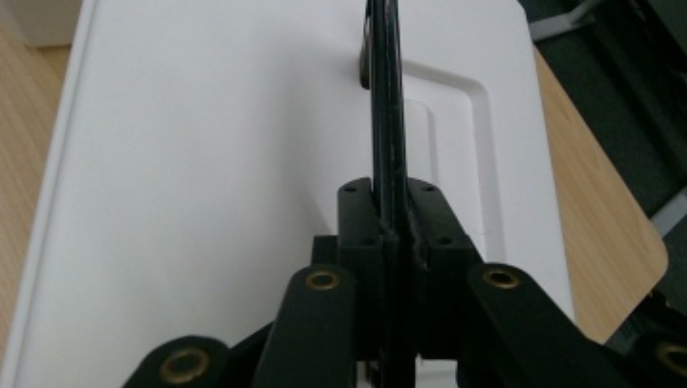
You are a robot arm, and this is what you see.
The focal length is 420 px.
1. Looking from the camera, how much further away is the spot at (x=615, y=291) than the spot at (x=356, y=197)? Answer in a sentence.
Depth difference is 23 cm.
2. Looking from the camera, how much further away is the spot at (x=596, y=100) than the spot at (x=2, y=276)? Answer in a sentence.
Depth difference is 122 cm.
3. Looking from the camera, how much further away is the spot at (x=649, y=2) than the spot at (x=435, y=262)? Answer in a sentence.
Depth difference is 120 cm.
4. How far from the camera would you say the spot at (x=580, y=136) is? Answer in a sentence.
Its depth is about 37 cm.
